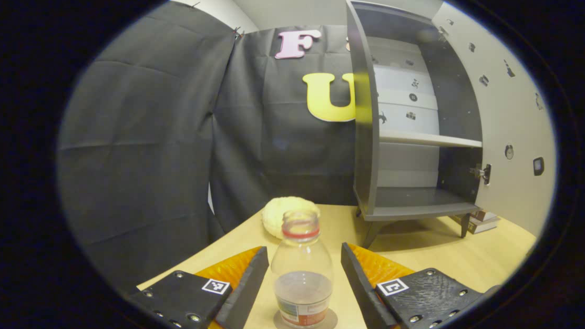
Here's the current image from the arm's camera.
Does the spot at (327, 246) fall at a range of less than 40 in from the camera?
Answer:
yes
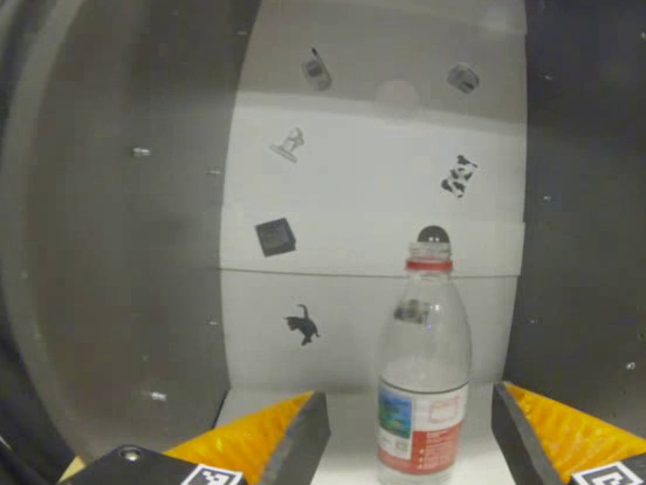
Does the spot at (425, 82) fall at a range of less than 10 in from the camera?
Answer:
no
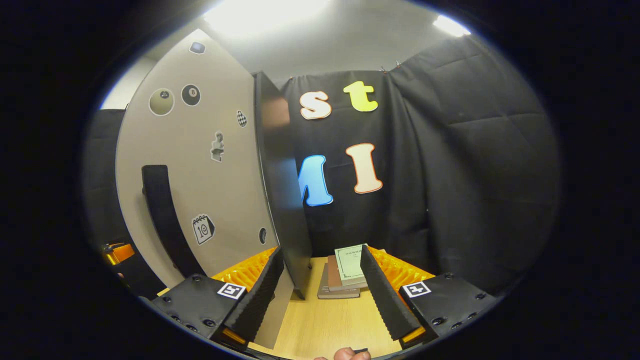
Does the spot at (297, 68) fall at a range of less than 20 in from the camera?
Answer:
no
